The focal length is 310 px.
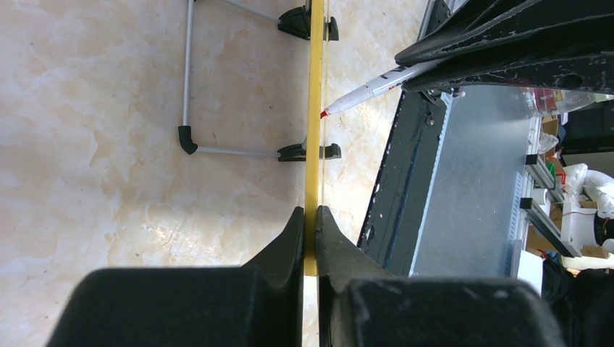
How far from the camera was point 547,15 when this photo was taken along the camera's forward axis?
0.133 m

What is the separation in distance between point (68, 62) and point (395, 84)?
0.236 m

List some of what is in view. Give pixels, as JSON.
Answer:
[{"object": "marker", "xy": [369, 88]}]

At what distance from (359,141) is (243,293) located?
0.402m

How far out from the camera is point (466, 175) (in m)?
0.610

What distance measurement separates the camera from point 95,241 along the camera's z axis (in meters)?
0.235

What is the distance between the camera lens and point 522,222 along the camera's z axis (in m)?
0.794

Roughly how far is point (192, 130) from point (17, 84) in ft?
0.390

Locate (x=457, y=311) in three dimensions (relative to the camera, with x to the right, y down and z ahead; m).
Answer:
(0.015, 0.014, 0.032)

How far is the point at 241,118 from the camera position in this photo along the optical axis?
316 millimetres

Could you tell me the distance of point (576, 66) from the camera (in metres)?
0.136

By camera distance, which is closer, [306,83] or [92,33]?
[92,33]

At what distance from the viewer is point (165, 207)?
0.875 feet

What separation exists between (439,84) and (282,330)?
16.0cm

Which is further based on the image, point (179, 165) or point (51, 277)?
point (179, 165)

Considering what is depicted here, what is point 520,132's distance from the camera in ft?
2.662

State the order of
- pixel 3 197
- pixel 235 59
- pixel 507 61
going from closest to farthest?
pixel 507 61
pixel 3 197
pixel 235 59

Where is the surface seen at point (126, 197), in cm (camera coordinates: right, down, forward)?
(-14.9, 1.9, 24.9)
